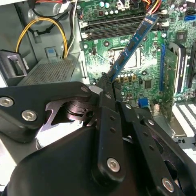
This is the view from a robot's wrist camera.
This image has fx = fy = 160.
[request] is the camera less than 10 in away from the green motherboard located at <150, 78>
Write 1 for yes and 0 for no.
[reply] 0
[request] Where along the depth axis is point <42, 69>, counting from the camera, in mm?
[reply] 291 mm
